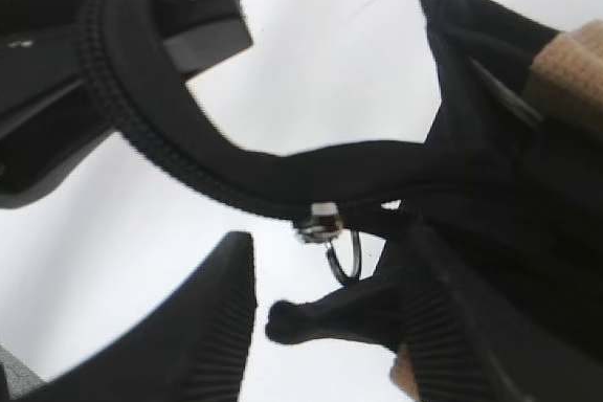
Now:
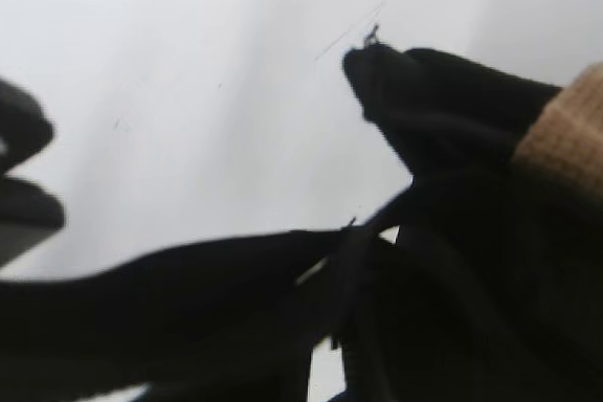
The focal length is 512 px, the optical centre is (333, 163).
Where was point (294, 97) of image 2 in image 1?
[334, 43]
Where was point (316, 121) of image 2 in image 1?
[351, 67]
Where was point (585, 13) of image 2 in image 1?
out of view
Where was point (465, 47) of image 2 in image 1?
hidden
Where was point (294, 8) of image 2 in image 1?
out of view
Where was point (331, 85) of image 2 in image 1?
[368, 35]
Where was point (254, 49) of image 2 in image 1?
out of view
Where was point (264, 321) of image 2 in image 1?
on the gripper
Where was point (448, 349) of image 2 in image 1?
on the gripper
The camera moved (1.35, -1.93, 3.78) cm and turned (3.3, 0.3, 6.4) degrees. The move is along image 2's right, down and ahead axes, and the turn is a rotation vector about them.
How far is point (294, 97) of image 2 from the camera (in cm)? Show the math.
In image 1: (334, 43)
Lens distortion: small
With the camera's turn undone = (334, 43) rotated by (-3.3, -0.3, -6.4) degrees = (320, 74)
Shift in x = 320 - 294 = 26 px
Pixels from centre = 320 - 333 = -13 px
Depth = (focal length * move right - pixels from centre * move ahead) / shift = (512 * 1.35 - (-13) * 3.78) / 26 = (691.2 - (-49.14)) / 26 = 740.34 / 26 = 28.5 cm
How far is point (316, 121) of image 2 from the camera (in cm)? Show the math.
In image 1: (351, 67)
Lens distortion: small
With the camera's turn undone = (351, 67) rotated by (-3.3, -0.3, -6.4) degrees = (339, 96)
Shift in y = 96 - 121 = -25 px
Pixels from centre = 96 - 163 = -67 px
Depth = (focal length * move down - pixels from centre * move ahead) / shift = (512 * (-1.93) - (-67) * 3.78) / (-25) = (-988.16 - (-253.26)) / (-25) = -734.9 / (-25) = 29.4 cm
